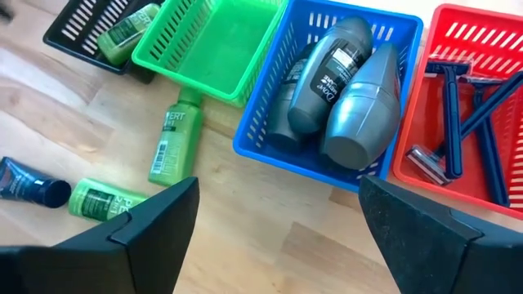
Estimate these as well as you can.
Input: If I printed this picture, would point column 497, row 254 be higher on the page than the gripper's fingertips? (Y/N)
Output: N
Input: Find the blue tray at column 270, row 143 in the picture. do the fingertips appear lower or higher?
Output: lower
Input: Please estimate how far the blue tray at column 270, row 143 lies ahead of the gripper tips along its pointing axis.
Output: 12.2 cm
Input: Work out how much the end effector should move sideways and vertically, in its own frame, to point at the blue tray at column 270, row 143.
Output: left: 0.3 cm, down: 2.2 cm
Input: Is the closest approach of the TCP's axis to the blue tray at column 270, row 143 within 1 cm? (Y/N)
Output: N
